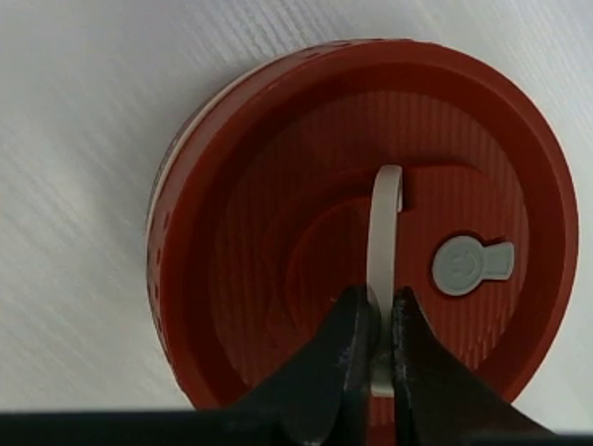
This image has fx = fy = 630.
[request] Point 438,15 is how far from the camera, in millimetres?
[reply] 211 millimetres
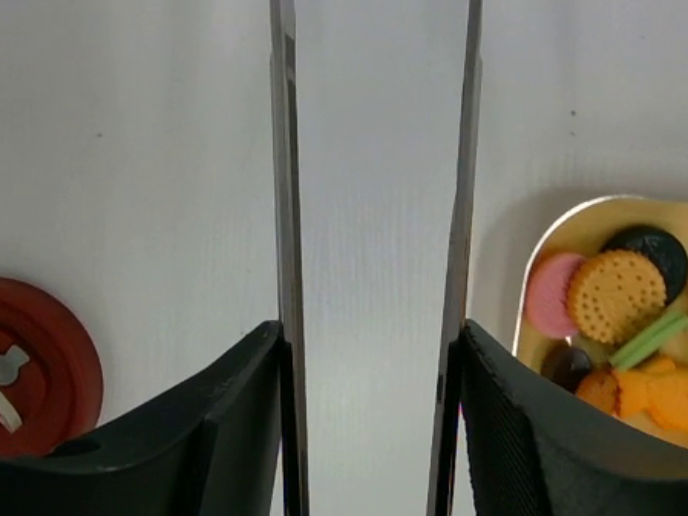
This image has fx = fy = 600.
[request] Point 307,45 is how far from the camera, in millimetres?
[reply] 304 millimetres
